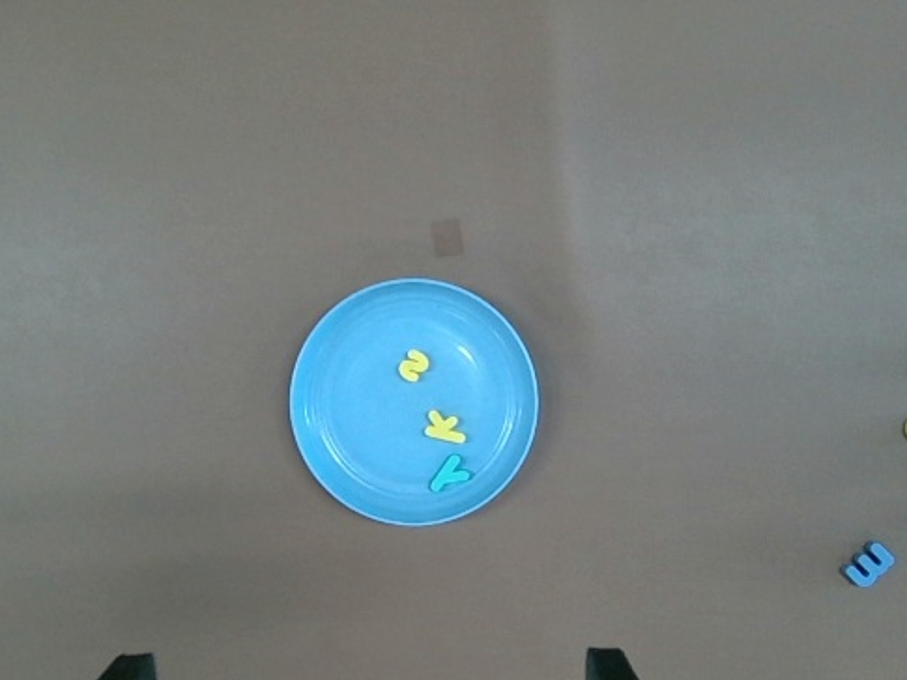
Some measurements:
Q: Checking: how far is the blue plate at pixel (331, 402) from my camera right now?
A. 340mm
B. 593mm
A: B
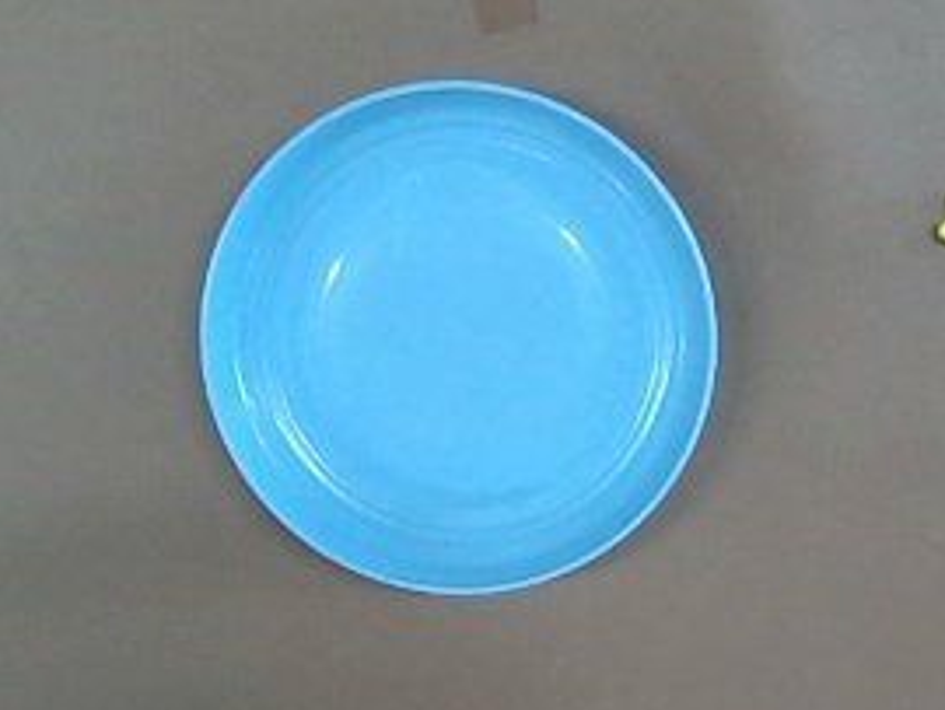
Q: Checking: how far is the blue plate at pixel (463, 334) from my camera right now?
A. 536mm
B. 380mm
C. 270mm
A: A
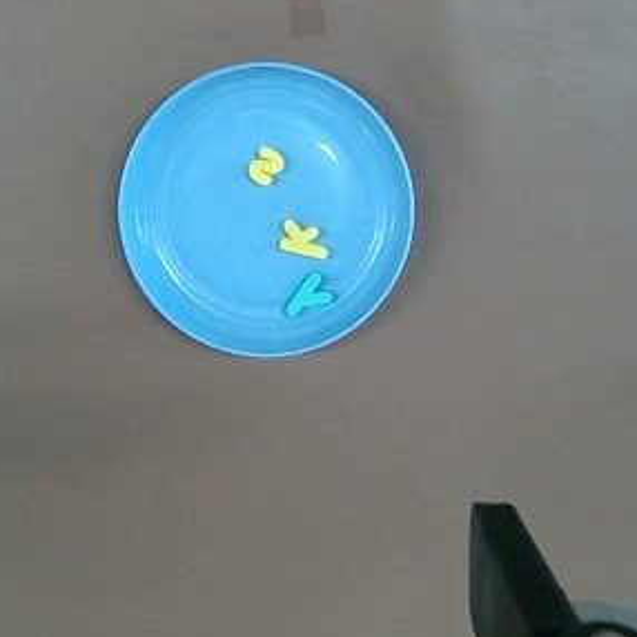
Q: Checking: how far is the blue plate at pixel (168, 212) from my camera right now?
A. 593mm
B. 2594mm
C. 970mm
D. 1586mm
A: A
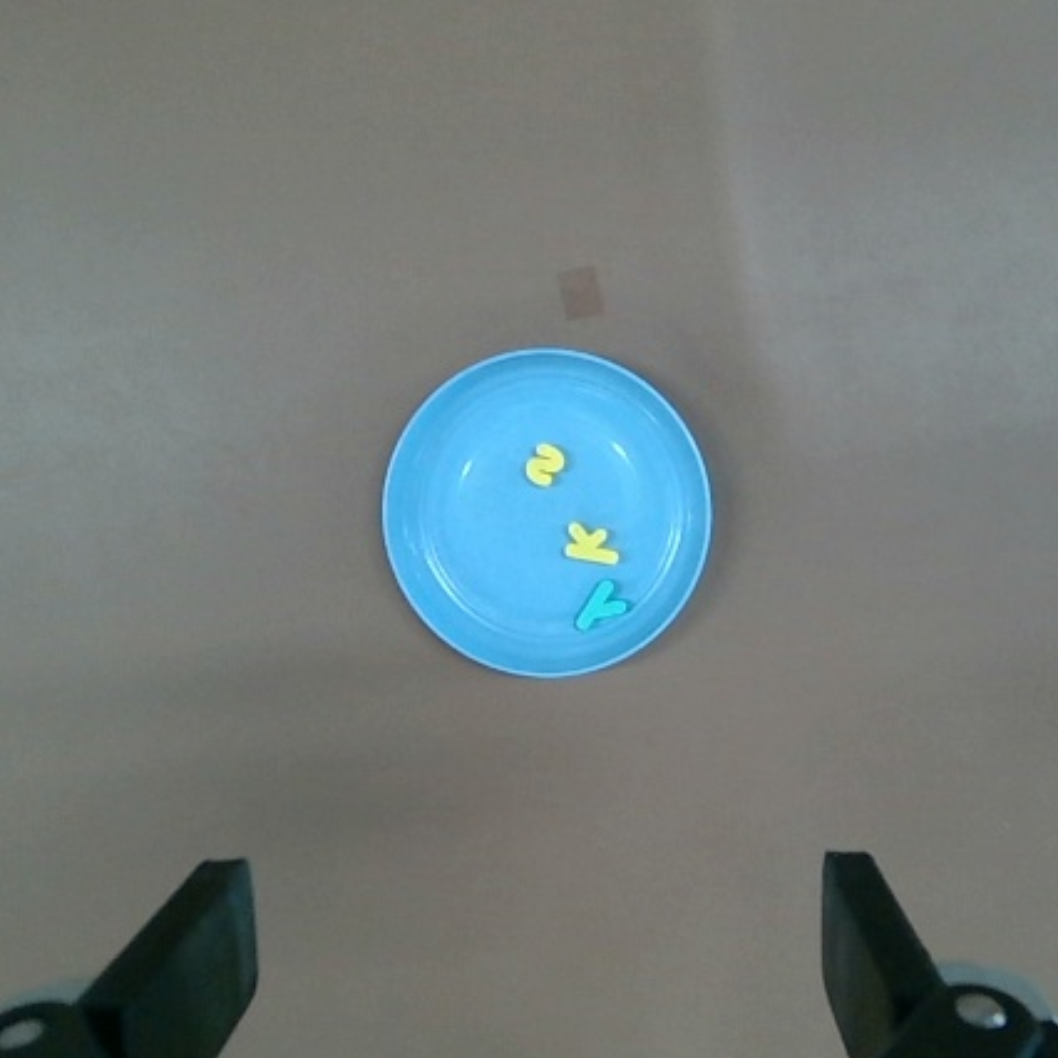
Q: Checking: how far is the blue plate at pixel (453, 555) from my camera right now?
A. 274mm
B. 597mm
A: B
